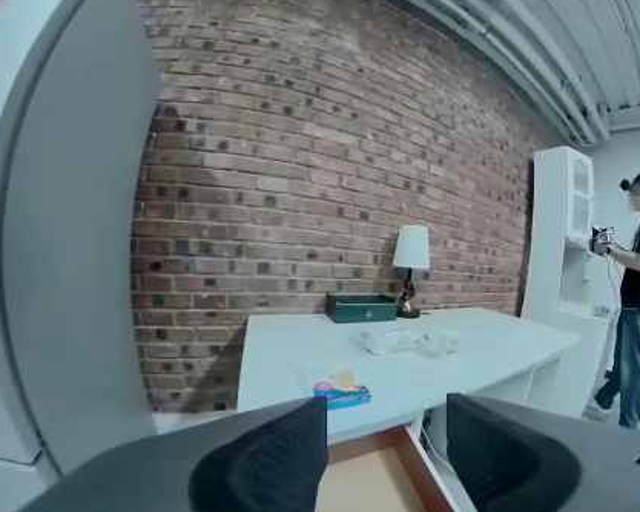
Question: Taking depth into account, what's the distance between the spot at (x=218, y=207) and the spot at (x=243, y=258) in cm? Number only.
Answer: 19.8

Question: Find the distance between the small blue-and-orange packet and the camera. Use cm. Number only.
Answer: 35.7

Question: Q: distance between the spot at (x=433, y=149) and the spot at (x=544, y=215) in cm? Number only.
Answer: 106.3

